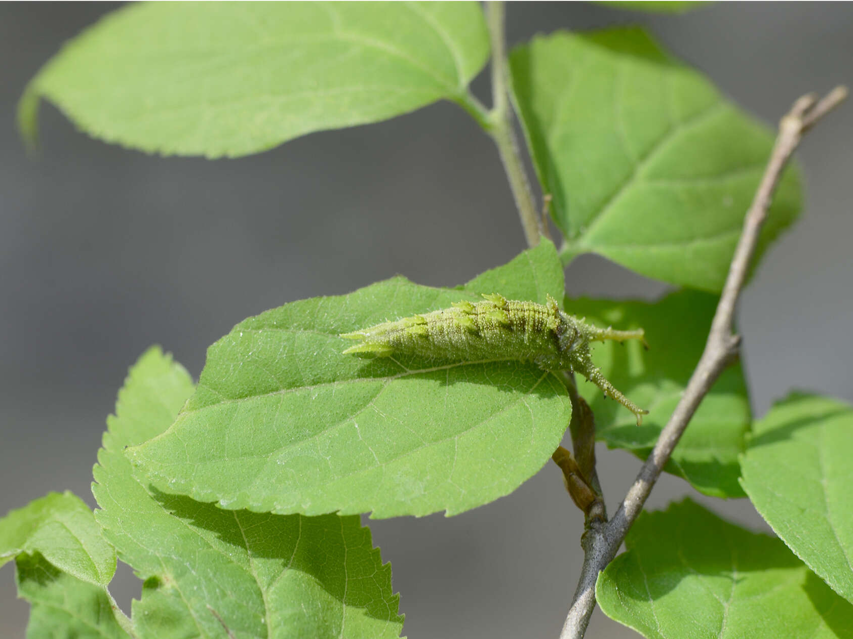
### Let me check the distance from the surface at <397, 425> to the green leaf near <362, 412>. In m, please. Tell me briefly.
Just about 0.004 metres.

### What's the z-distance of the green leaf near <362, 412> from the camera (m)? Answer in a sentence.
The camera is 0.088 metres from the green leaf near <362, 412>.

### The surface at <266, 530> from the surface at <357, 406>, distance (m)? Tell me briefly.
Estimated: 0.015 metres.

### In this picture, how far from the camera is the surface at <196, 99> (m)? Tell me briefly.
Estimated at 0.119 metres.

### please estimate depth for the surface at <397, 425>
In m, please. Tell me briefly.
Approximately 0.088 metres.

